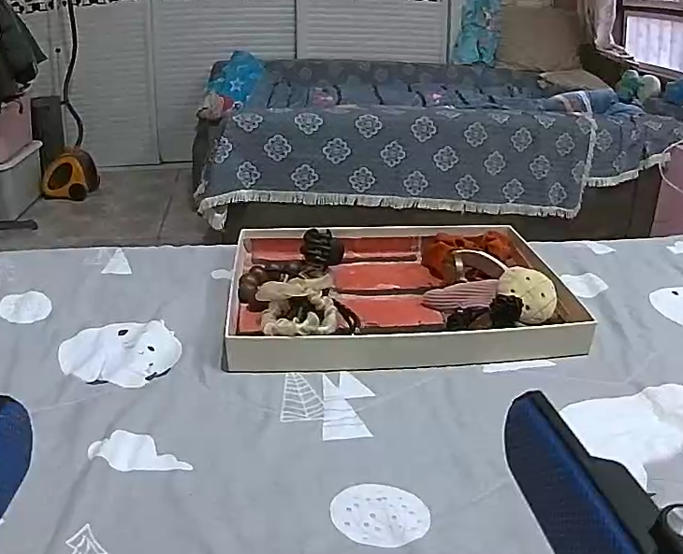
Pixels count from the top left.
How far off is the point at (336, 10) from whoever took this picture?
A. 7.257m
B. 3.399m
B. 3.399m
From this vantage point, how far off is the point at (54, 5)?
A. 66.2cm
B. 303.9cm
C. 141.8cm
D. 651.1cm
B. 303.9cm
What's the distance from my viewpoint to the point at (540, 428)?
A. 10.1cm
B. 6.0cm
A. 10.1cm
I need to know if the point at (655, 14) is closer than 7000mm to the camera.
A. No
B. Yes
B. Yes
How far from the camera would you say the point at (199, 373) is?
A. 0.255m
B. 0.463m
B. 0.463m
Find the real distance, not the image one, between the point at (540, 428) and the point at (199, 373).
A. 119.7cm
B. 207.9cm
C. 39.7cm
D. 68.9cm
C. 39.7cm
